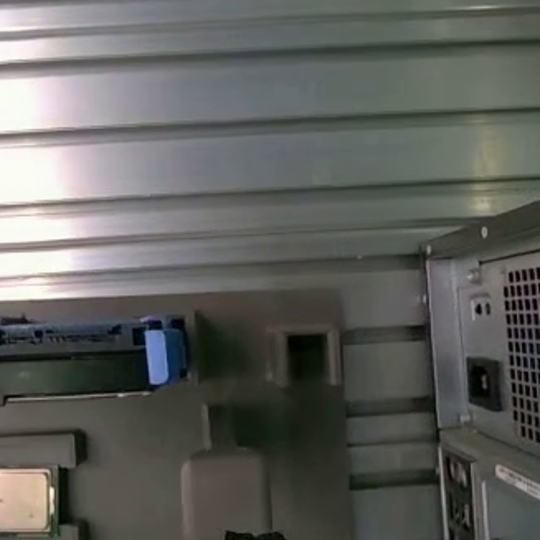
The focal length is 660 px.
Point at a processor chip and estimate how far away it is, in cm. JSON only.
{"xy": [23, 507], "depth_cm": 33.3}
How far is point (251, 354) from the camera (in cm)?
35.2
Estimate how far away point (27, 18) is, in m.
0.360
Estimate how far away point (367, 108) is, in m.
0.363
